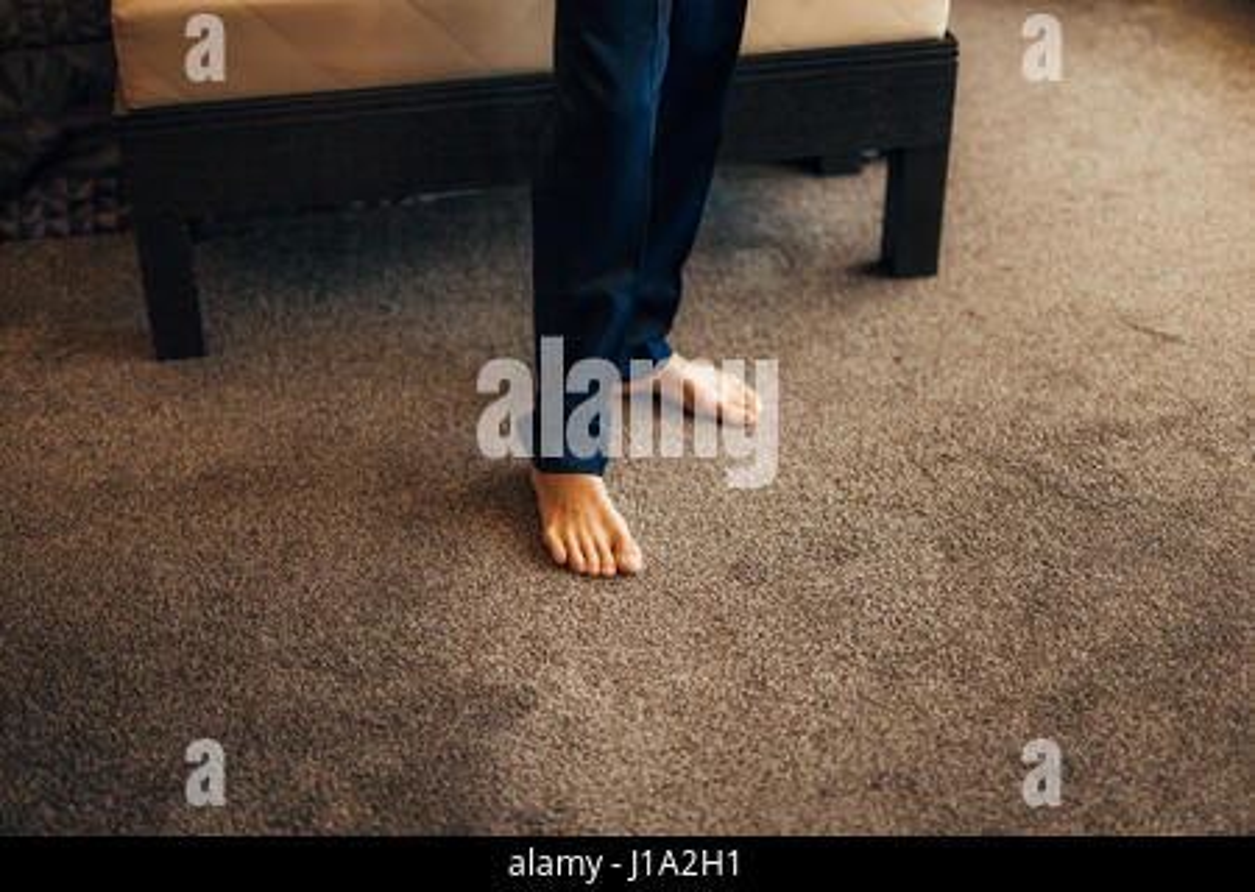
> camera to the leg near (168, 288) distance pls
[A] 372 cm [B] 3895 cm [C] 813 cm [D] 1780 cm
A
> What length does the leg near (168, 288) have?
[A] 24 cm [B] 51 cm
A
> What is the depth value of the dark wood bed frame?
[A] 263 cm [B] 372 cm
B
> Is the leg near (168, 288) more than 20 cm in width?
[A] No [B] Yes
A
